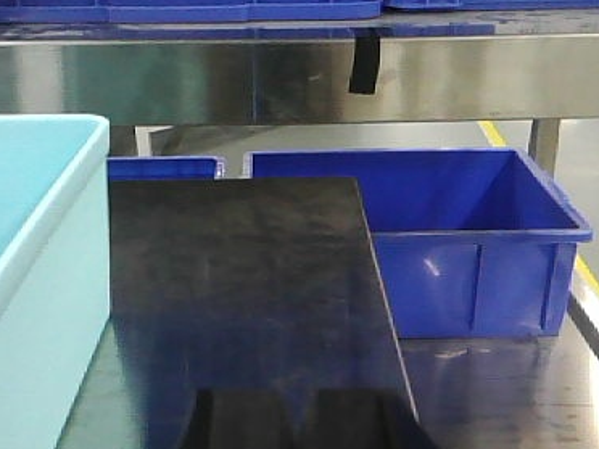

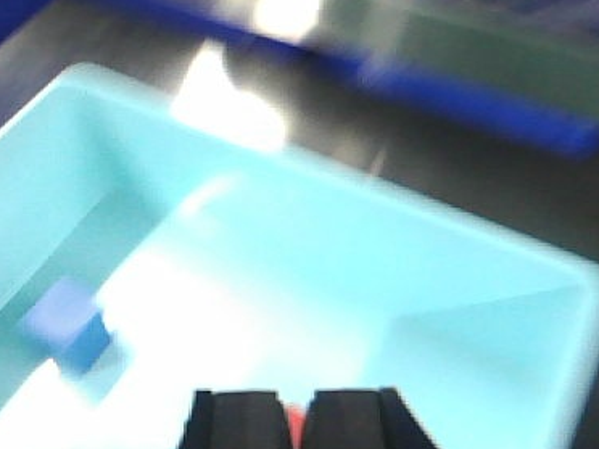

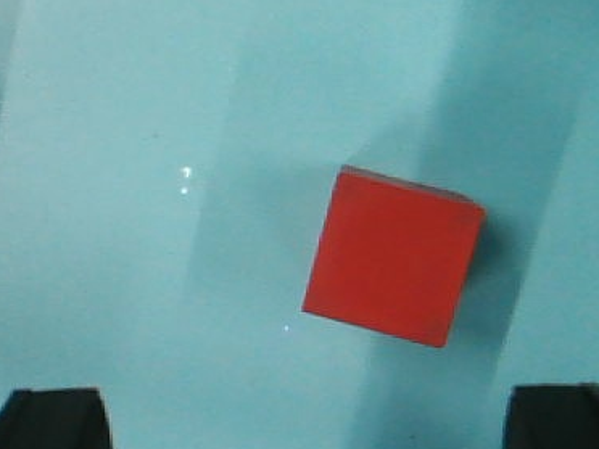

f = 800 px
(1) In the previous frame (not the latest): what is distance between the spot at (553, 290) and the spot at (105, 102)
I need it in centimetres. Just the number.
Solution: 26.7
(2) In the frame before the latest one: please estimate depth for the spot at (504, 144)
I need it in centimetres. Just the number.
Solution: 56.6
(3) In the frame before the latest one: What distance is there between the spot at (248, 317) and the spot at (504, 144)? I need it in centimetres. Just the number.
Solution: 22.9
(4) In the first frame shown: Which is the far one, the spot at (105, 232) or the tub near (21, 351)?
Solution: spot at (105, 232)
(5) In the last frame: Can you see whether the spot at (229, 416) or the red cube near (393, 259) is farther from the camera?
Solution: spot at (229, 416)
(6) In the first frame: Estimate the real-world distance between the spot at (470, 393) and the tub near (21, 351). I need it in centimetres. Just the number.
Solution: 82.6
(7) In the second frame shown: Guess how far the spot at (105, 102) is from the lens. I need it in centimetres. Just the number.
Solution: 46.1
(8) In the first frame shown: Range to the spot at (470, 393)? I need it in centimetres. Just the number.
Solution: 100.9
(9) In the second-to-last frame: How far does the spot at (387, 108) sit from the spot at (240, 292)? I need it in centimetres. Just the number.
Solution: 19.3
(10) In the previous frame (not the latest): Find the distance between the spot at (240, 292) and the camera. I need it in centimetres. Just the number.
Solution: 48.0
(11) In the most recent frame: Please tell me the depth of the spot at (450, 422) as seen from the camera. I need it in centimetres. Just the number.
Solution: 23.0
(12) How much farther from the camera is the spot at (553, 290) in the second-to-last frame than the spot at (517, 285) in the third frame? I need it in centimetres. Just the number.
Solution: 16.7
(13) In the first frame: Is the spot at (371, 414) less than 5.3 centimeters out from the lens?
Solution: nope
